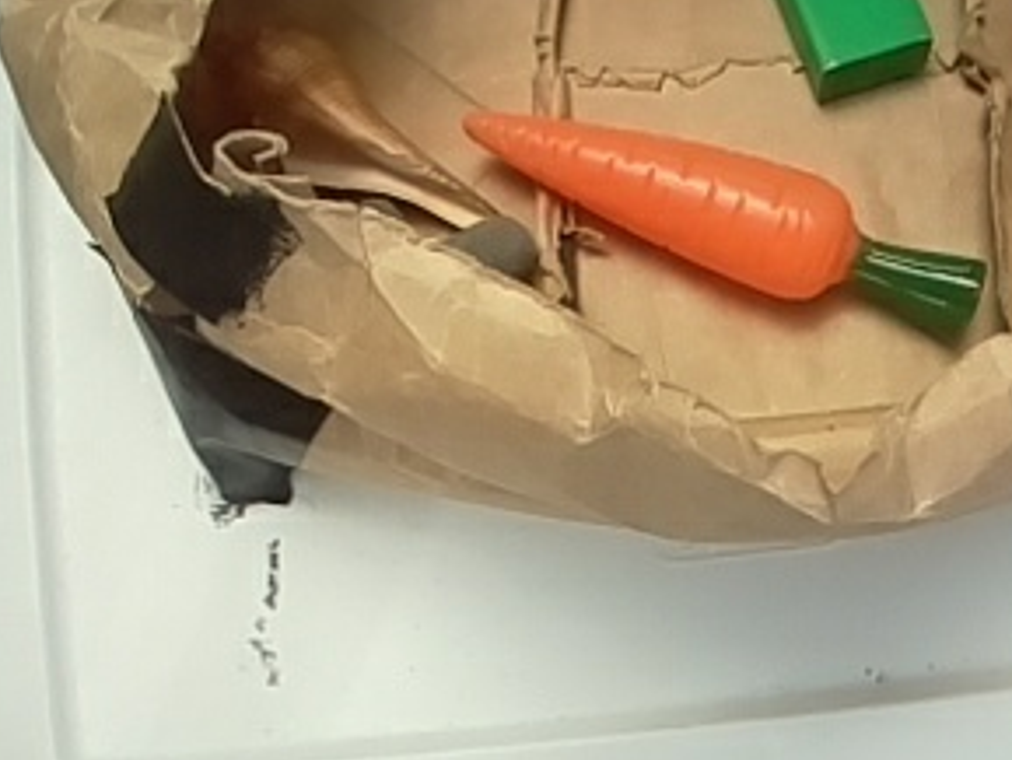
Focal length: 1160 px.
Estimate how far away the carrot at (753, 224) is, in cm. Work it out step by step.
True size ≈ 13.1 cm
Endpoints: (466, 128), (977, 299)
Size in the image = √((977 − 466)² + (299 − 128)²) = 539 px
Distance from the camera = focal length × true size / size in the image = 1160 × 13.1 / 539 = 28.2 cm
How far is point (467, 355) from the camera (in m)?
0.178
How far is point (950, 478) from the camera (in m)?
0.181
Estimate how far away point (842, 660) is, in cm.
29.0
